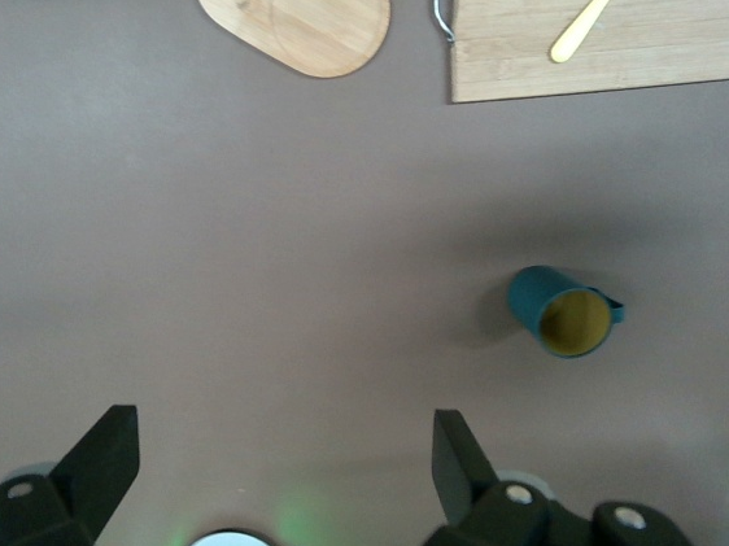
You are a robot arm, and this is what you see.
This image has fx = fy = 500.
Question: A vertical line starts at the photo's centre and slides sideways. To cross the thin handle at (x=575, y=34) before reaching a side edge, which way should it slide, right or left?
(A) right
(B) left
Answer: (A) right

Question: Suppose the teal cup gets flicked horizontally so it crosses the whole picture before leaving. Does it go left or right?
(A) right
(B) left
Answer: (B) left

